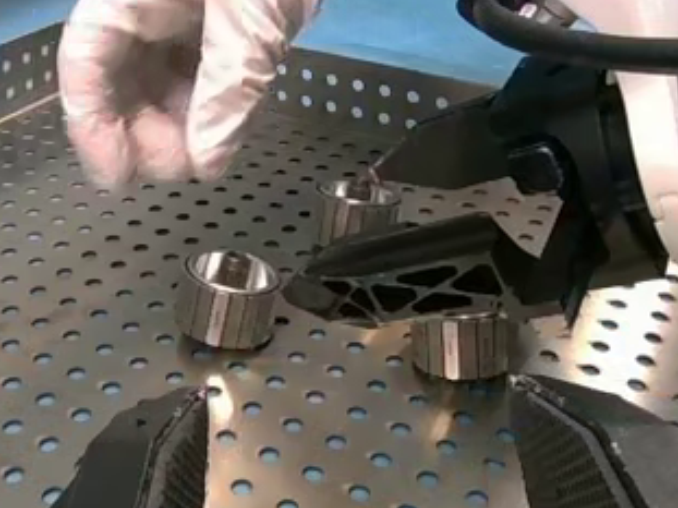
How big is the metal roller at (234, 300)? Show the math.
Real size: about 3.4 cm
Edges: (179, 291), (273, 307)
Size in pixels = sqrt((273 - 179)^2 + (307 - 291)^2) = 95 px
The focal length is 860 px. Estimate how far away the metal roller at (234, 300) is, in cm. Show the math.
Depth = focal length * real size / size in pixels = 860 * 3.4 / 95 = 30.8 cm
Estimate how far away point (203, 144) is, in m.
0.277
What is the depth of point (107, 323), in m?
0.320
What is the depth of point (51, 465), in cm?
26.3
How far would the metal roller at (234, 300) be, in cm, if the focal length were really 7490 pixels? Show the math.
Depth = focal length * real size / size in pixels = 7490 * 3.4 / 95 = 268.1 cm
